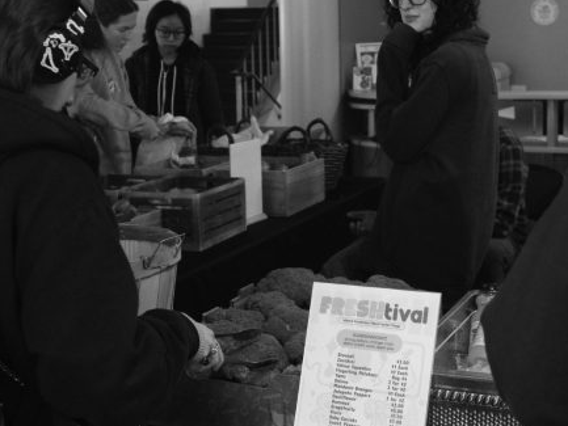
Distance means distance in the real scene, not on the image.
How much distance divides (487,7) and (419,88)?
15.7 feet

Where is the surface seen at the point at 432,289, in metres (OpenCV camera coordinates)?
(0.45, 0.23, 3.21)

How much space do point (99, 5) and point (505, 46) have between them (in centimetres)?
369

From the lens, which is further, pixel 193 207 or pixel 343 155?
pixel 343 155

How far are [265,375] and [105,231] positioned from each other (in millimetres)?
631

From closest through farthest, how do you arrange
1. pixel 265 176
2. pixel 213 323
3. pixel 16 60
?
pixel 16 60 → pixel 213 323 → pixel 265 176

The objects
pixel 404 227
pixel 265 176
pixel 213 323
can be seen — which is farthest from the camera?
pixel 265 176

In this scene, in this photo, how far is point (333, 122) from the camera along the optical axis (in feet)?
22.8

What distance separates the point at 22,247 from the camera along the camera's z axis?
1.34 m

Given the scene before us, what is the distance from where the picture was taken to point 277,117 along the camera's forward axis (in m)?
12.0

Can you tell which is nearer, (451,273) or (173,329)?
(173,329)

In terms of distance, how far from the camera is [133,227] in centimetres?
241

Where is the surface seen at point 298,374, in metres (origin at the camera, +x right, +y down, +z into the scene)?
(0.03, 0.30, 1.96)

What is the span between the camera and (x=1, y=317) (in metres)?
1.38

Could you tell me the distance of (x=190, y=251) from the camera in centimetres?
325

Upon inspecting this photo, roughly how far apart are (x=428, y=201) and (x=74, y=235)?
189cm

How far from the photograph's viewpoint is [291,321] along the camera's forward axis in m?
2.25

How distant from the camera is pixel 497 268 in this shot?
364 centimetres

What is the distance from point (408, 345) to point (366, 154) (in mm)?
5510

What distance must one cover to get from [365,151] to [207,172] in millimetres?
3494

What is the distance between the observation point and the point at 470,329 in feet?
6.89

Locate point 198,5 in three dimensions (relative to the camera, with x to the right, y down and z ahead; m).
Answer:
(-1.09, -2.65, 13.51)

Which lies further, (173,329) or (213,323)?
(213,323)
